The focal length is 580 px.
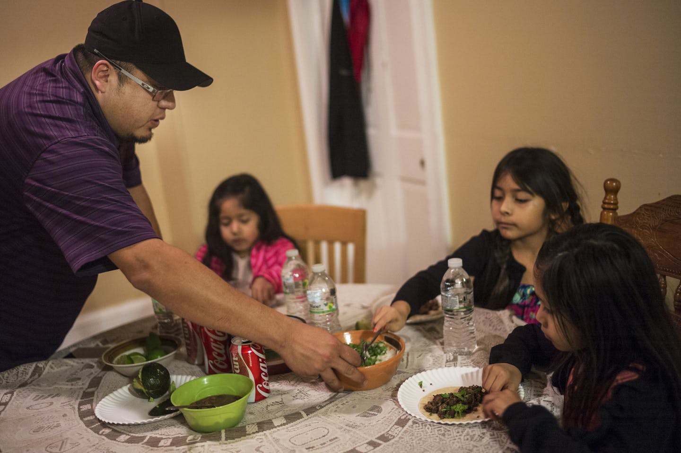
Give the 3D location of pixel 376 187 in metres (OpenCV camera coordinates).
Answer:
(0.25, -0.27, 4.07)

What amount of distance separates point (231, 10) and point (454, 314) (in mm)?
2994

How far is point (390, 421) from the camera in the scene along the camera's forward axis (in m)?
1.22

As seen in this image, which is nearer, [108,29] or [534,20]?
[108,29]

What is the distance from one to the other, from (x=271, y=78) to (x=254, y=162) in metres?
0.63

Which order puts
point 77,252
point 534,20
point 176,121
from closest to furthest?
point 77,252 < point 534,20 < point 176,121

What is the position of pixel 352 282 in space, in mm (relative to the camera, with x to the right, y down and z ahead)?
(58, 268, 2766)

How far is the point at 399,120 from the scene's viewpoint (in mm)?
3637

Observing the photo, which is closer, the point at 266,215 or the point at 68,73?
the point at 68,73

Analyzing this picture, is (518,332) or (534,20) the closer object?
(518,332)

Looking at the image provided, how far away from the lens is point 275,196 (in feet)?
13.9

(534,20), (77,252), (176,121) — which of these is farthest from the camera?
(176,121)

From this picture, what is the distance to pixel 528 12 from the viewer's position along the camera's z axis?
2.55m

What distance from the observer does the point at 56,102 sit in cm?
140

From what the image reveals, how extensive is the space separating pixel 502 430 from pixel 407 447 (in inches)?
7.6

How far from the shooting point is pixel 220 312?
131 cm

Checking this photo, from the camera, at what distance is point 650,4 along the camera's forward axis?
2.06 m

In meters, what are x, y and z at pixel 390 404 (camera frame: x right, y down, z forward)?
(0.11, 0.40, 1.29)

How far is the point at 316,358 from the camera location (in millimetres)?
1314

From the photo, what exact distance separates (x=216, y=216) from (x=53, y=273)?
3.29 feet

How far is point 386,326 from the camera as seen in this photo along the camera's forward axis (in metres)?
1.60

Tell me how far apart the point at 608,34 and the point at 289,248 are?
1526mm

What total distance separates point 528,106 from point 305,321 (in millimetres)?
1578
